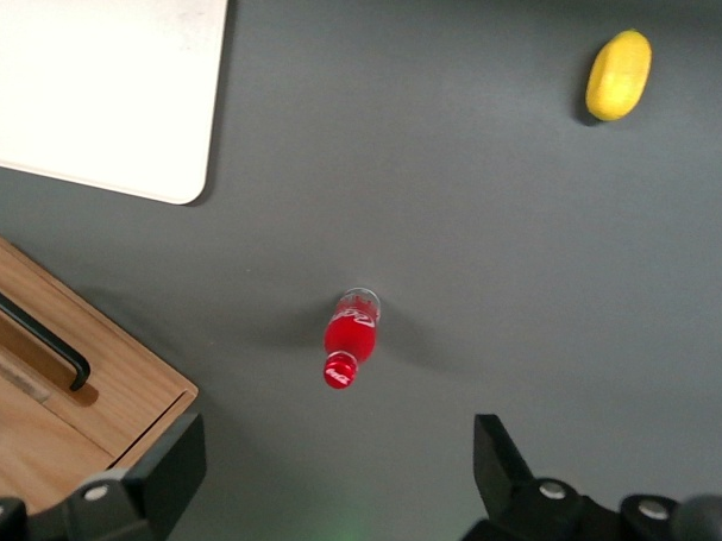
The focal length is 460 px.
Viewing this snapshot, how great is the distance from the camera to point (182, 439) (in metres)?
0.127

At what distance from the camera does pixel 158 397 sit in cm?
55.9

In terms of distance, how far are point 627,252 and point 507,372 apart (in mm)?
206

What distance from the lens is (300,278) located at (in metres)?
0.578

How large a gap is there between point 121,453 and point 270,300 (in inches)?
9.11

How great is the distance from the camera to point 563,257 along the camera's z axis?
1.798 feet

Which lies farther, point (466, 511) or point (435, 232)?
point (466, 511)

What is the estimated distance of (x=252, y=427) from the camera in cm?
63.5

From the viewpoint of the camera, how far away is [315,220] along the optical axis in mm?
559

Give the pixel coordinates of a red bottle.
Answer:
(350, 337)

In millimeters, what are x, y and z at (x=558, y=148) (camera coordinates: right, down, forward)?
(225, -140, 519)

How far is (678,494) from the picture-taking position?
0.612m

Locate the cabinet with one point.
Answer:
(131, 391)

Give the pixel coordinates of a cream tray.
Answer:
[94,76]

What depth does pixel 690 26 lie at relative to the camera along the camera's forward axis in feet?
1.579

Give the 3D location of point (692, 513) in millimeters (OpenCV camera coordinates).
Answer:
(64, 47, 88)

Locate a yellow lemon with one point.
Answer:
[619, 74]

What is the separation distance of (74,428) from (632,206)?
2.125ft

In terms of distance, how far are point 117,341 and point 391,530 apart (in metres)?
0.462
